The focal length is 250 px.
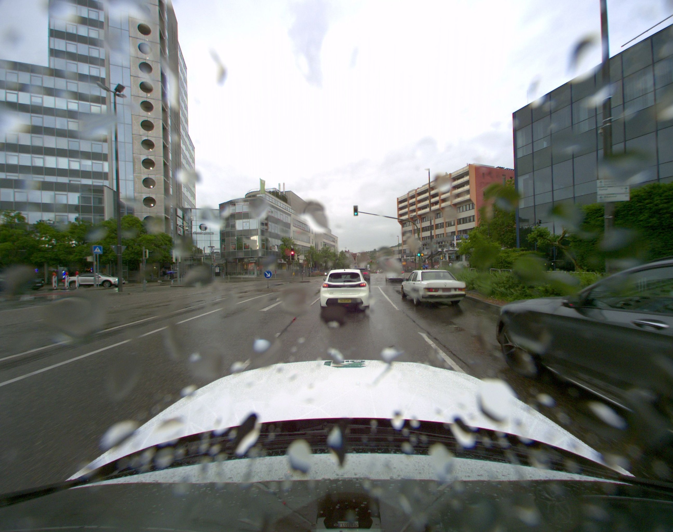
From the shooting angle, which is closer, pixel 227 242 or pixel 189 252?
pixel 189 252

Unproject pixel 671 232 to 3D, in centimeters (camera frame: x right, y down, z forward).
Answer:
(1066, -103, 813)

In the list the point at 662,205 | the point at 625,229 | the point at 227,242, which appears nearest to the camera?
the point at 662,205

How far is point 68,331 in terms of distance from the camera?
614 cm

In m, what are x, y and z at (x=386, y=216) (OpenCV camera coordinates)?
(4.24, -4.42, 23.67)

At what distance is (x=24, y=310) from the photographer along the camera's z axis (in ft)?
32.0

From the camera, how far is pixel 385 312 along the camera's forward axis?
321 inches

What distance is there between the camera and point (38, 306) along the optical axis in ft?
34.8

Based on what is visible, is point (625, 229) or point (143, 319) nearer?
point (143, 319)

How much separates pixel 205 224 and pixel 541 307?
2662 inches

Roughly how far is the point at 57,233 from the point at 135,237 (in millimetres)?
9179

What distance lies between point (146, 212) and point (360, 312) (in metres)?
53.7

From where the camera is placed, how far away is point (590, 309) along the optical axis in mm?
2590

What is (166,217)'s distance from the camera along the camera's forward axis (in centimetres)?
4913

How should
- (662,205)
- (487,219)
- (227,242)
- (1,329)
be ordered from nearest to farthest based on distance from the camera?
1. (1,329)
2. (662,205)
3. (487,219)
4. (227,242)

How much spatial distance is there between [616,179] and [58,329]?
51.0ft

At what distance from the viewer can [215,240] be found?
6092 centimetres

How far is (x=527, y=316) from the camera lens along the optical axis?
3.37 m

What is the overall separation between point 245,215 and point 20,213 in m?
32.1

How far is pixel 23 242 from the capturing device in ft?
113

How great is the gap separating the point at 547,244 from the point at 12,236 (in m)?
63.4

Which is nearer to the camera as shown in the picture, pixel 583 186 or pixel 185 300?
pixel 583 186

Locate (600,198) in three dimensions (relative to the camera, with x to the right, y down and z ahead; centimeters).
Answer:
(736, -185, 715)
